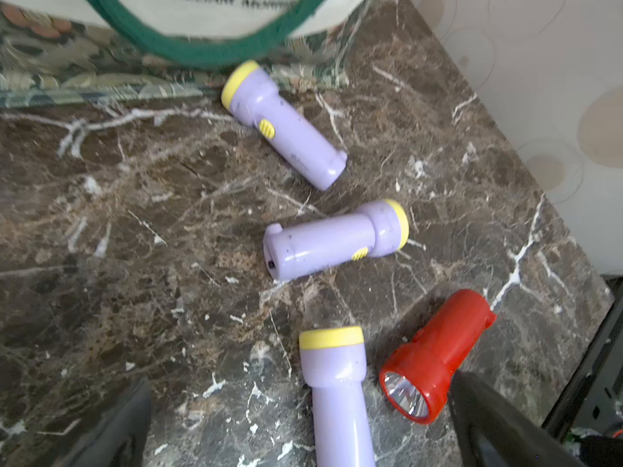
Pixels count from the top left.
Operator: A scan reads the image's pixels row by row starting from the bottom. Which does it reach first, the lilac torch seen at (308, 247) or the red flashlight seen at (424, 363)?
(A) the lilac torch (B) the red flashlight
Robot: B
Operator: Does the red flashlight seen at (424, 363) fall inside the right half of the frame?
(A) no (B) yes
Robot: B
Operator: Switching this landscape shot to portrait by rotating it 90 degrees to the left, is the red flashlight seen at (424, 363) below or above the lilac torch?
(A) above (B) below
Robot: A
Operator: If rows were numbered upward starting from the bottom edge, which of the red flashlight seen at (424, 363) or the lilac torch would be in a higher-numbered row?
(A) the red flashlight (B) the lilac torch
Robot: B
